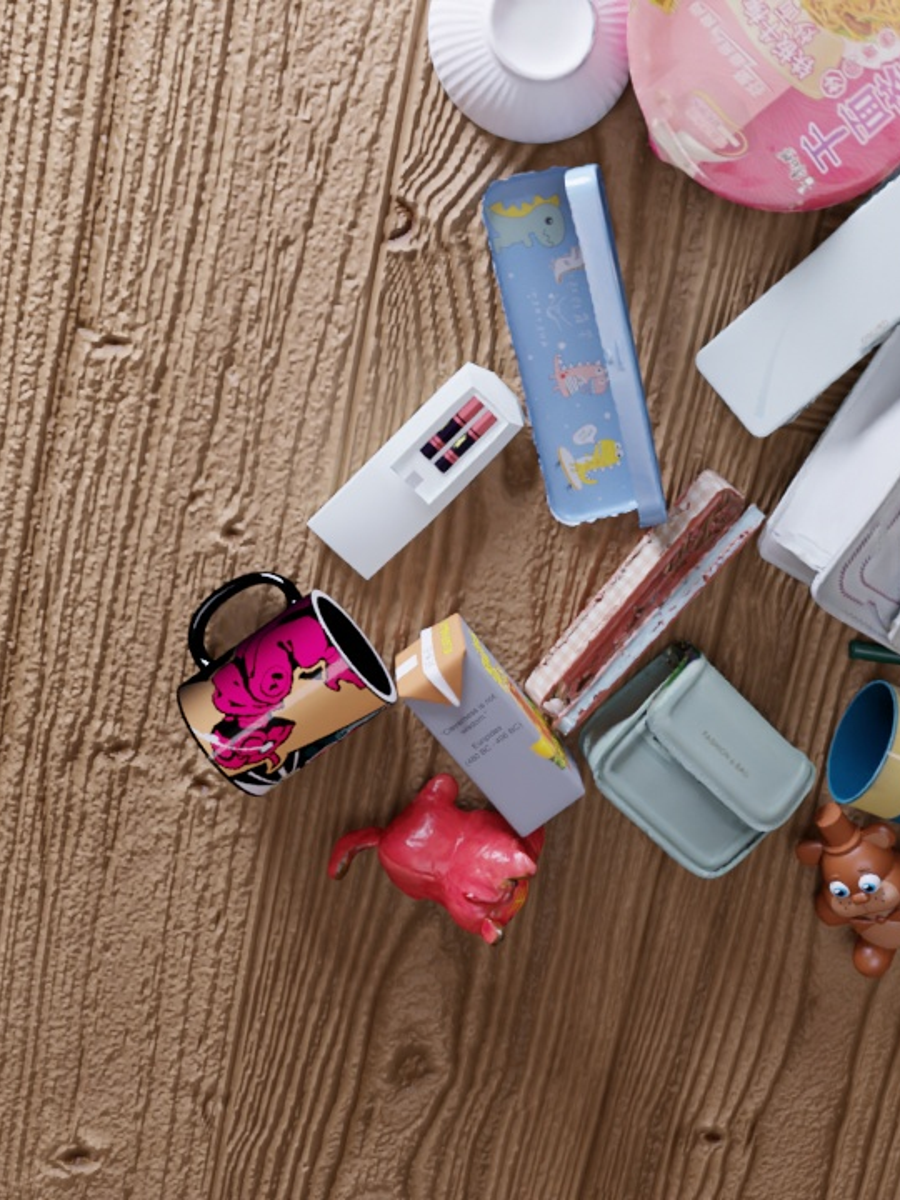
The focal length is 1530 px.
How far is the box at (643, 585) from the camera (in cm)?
93.9
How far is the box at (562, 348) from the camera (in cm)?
88.0
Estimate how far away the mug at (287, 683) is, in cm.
90.8
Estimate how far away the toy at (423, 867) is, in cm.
94.1
